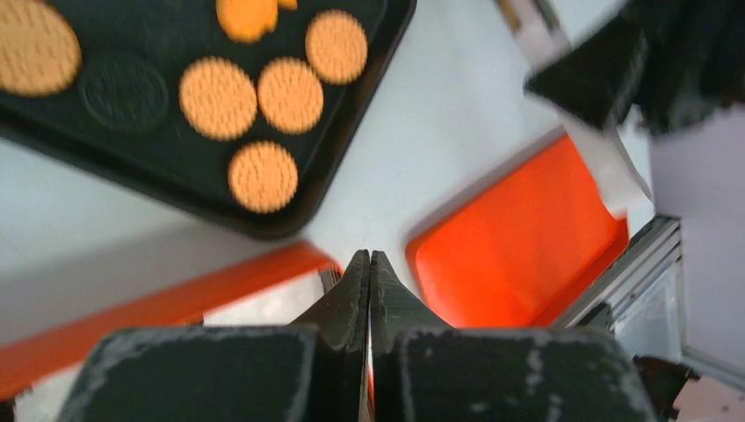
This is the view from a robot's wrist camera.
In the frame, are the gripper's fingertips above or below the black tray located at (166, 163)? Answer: below
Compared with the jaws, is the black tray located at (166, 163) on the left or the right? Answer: left
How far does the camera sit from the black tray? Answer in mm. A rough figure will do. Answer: 245
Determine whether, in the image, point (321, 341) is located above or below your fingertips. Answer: below
